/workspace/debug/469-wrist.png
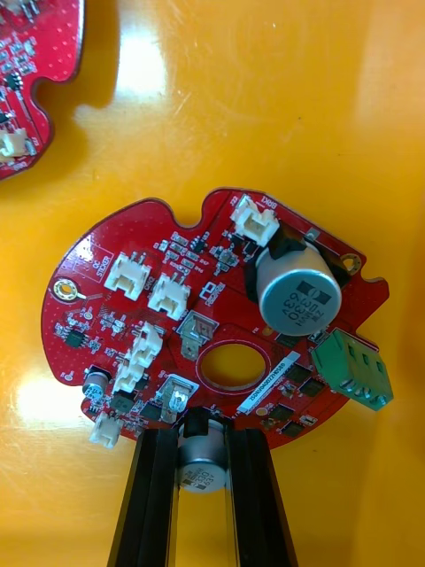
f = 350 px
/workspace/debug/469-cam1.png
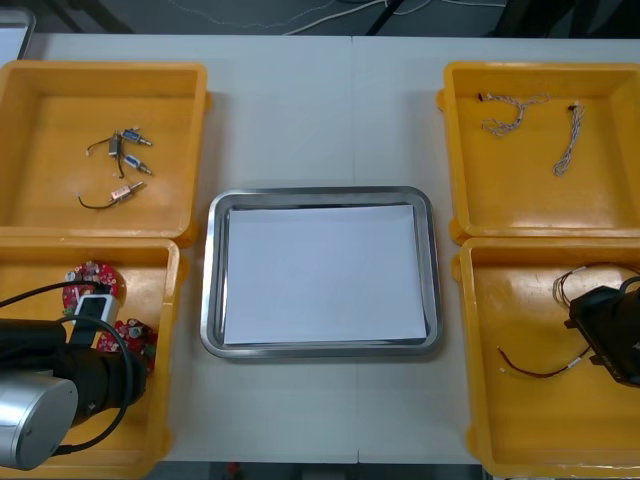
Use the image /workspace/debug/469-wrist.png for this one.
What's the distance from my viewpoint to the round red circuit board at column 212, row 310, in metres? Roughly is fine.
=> The camera is separated from the round red circuit board at column 212, row 310 by 0.09 metres.
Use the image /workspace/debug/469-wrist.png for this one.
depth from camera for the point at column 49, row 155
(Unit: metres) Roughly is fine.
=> Looking through the camera, the point at column 49, row 155 is about 0.09 metres away.
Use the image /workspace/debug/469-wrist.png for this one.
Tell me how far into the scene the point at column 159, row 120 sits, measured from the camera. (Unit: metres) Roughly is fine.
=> Looking through the camera, the point at column 159, row 120 is about 0.09 metres away.
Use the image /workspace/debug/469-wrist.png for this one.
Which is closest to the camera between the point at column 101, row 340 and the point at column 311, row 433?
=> Of the two, the point at column 101, row 340 and the point at column 311, row 433, the one nearest the camera is the point at column 101, row 340.
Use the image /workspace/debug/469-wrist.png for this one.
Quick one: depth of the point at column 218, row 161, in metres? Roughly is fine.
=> The distance from the camera to the point at column 218, row 161 comes out to 0.09 metres.
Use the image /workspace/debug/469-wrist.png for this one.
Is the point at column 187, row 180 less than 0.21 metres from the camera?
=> Yes
